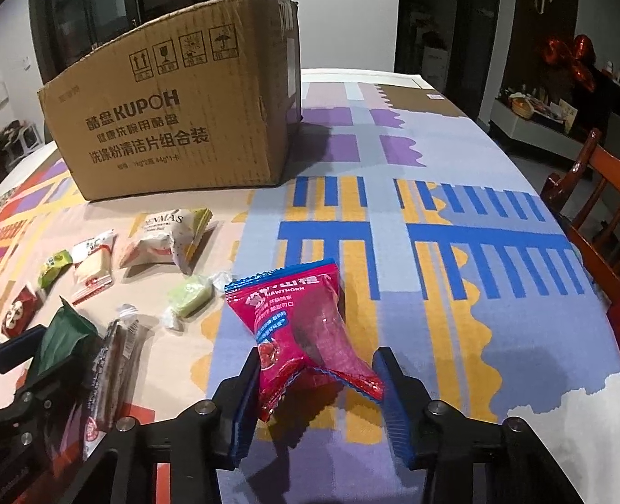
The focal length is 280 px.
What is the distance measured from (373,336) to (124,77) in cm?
24.5

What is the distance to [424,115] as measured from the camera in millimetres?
340

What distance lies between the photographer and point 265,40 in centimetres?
13.9

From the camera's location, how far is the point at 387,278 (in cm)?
16.2

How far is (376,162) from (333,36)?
123.8 centimetres

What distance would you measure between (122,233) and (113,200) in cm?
7.1

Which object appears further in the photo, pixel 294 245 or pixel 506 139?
pixel 506 139

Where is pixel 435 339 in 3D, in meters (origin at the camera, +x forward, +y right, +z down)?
(0.133, 0.067, 0.045)

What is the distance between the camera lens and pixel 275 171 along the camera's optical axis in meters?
0.216

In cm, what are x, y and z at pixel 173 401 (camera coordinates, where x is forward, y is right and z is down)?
(11.7, -7.1, 7.4)

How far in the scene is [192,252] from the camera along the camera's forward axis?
0.579ft

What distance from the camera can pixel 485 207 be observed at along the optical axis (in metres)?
0.204

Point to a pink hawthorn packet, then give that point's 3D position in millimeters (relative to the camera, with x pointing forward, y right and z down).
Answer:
(303, 329), at (106, -3, 30)

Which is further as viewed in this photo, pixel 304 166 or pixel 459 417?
pixel 304 166

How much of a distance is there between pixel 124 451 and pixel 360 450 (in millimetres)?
96

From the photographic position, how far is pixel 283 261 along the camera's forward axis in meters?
0.174

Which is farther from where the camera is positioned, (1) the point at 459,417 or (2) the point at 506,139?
(2) the point at 506,139

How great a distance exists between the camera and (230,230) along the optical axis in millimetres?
196
